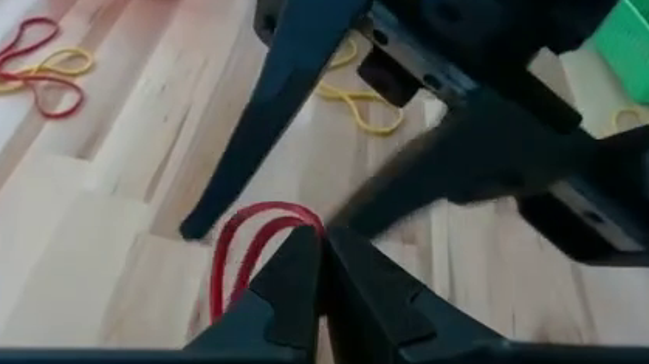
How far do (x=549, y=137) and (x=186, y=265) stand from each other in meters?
0.213

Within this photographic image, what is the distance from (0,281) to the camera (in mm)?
252

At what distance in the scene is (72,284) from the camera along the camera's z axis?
0.851ft

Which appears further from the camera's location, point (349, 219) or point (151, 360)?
point (349, 219)

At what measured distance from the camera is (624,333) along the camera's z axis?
0.306 metres

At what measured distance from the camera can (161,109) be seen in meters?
0.353

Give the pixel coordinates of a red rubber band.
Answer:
(254, 250)

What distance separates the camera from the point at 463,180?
0.128 meters

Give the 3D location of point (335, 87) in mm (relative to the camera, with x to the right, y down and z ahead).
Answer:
(8, -76, 402)

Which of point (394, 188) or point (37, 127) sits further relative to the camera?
point (37, 127)

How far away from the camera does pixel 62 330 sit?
0.244 meters

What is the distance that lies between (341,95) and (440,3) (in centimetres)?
26.6

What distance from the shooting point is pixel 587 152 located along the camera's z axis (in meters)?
0.144

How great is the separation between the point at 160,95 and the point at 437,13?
27.6cm

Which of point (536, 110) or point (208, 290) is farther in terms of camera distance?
point (208, 290)

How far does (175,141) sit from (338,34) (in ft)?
0.784

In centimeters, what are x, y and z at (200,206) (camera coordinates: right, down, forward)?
(-3.1, 0.6, 12.4)

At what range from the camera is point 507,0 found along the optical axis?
12.7cm
